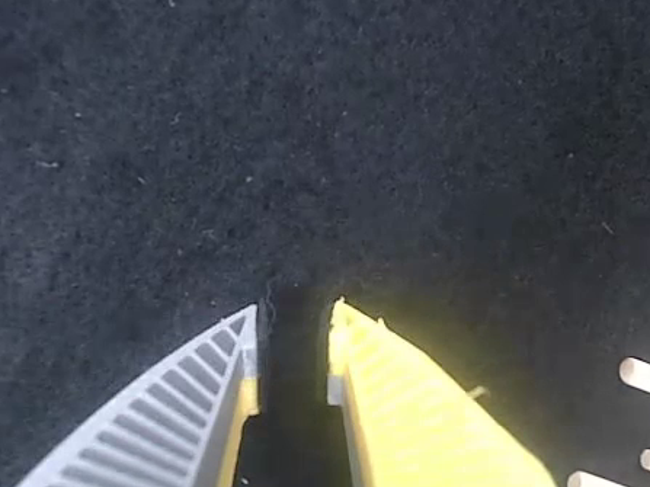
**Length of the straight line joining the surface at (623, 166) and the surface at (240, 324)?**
~85 millimeters

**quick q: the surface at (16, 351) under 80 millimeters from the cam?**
no

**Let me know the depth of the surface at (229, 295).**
~129 millimeters

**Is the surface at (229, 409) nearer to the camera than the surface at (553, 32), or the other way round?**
the surface at (229, 409)

